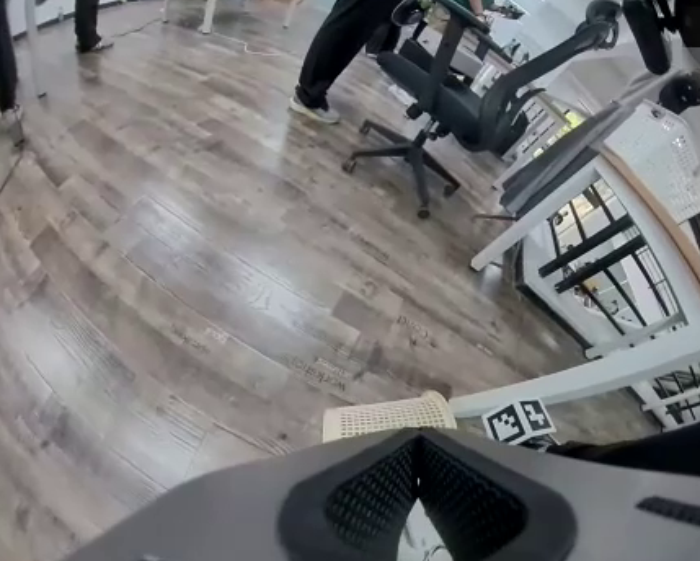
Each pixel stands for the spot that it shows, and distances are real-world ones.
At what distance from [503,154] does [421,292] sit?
8.234 feet

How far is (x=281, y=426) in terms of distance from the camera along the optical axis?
1.805 feet

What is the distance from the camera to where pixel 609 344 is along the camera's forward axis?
1003 mm

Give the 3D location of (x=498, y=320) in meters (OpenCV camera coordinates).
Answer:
(0.661, 0.173, 0.958)

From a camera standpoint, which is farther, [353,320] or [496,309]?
[496,309]

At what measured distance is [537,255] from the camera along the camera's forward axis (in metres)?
1.25

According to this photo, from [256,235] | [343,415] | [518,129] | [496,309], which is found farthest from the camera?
[518,129]

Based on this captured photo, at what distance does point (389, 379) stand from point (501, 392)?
325mm

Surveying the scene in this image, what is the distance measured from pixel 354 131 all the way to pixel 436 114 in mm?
610

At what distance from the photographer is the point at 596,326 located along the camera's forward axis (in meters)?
1.12

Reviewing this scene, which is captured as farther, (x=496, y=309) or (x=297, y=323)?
(x=496, y=309)

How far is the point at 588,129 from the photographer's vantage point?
2.213 ft

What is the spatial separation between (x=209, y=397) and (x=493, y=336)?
1.01 m

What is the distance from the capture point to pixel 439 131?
3.284 ft

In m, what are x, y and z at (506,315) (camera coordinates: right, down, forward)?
(0.734, 0.157, 0.996)

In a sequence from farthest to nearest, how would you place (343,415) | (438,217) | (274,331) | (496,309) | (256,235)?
(438,217)
(496,309)
(256,235)
(274,331)
(343,415)

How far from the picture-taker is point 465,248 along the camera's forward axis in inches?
44.69

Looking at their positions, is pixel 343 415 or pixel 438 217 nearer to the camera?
pixel 343 415

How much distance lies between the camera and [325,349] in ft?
2.23

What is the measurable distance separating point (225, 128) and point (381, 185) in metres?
0.75

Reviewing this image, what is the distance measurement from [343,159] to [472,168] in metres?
1.18

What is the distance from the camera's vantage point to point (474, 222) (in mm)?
1296

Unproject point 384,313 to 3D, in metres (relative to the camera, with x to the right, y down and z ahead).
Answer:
(0.110, 0.109, 0.796)
